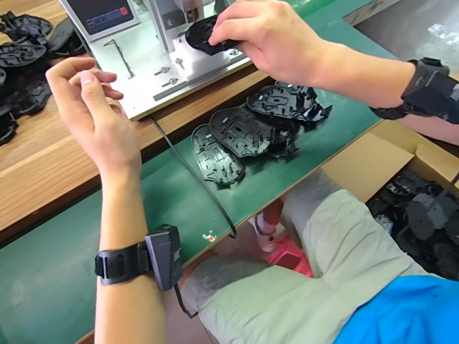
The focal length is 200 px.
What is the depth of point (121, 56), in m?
0.362
